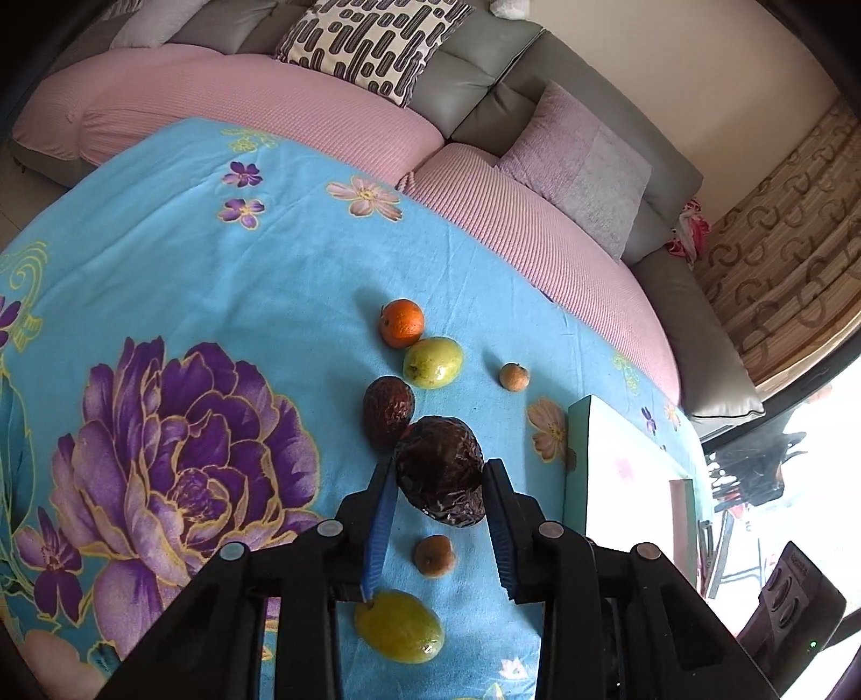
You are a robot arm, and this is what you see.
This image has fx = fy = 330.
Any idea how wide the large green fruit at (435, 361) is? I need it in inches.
1.6 inches
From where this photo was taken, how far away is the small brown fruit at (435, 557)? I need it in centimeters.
16.5 centimeters
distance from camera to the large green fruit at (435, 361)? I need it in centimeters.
22.0 centimeters
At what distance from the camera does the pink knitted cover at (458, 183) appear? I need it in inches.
18.5 inches
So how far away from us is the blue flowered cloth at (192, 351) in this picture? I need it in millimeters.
154 millimeters
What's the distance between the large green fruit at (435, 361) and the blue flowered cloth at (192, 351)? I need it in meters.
0.156 meters
